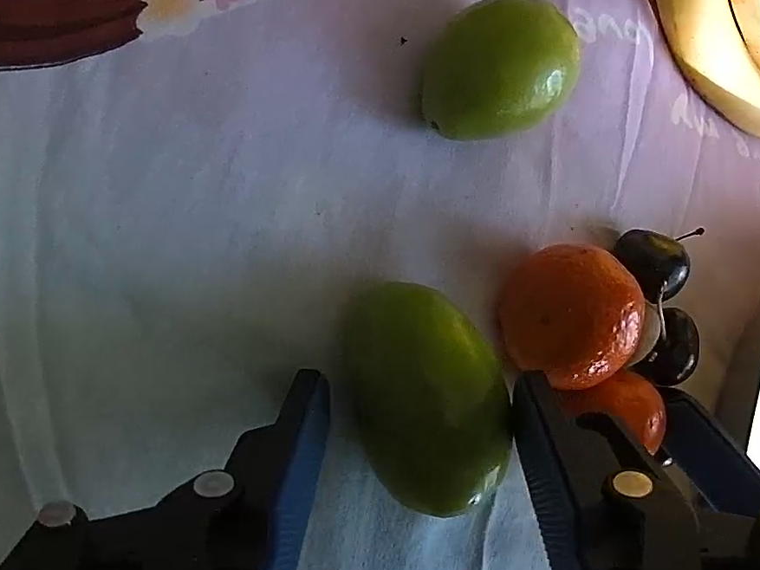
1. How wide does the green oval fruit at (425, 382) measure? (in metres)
0.034 metres
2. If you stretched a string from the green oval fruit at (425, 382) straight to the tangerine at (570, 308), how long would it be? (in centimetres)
4.6 centimetres
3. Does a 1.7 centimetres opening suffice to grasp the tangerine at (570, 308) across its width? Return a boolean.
False
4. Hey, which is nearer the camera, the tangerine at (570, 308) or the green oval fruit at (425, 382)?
The green oval fruit
